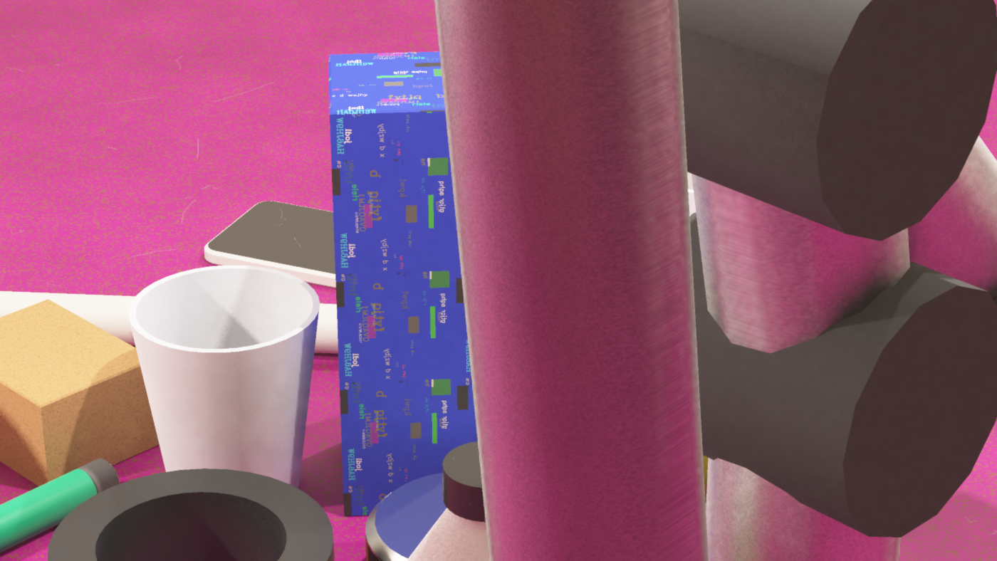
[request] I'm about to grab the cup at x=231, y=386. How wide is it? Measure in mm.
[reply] 75
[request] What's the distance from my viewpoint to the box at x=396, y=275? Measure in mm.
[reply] 997
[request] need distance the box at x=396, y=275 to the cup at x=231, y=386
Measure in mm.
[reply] 85
